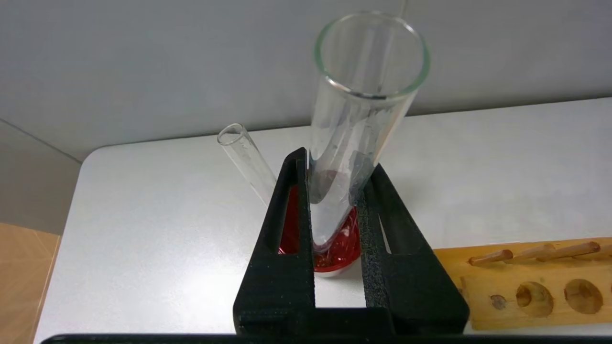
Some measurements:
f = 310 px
Query: Need to know the nearer one: the point at <435, 274> or the point at <476, 165>.
Result: The point at <435, 274> is the nearer one.
Query: Say the depth of the point at <79, 125>.
Result: 35.5 cm.
Query: Checking: how far is the point at <72, 262> from the point at <168, 261>?
Result: Close to 11.4 cm.
Query: If you measured straight from the point at <246, 298> to the point at <476, 165> with a ruler, what would you get?
Result: About 33.8 cm, straight-line.
Query: Camera distance of the point at <168, 261>?
Result: 33.3 cm.
